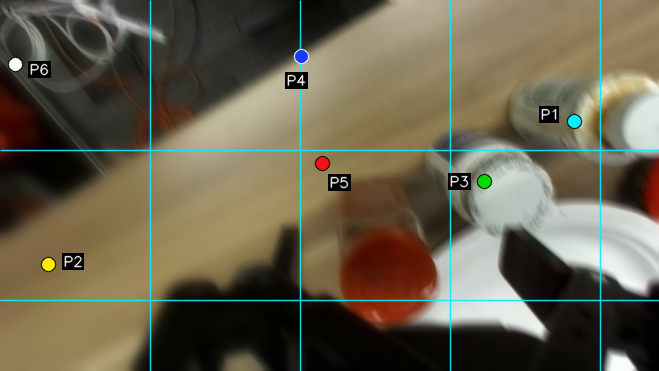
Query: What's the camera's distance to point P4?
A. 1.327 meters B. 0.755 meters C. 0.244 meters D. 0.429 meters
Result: C
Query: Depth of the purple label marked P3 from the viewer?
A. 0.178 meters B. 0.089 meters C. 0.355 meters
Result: A
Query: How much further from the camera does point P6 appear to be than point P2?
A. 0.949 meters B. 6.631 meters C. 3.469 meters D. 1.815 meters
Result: A
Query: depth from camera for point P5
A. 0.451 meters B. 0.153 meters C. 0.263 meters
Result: C
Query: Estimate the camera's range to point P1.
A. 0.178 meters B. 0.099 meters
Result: A
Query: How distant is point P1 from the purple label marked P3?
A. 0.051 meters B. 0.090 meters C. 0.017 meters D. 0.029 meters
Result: A
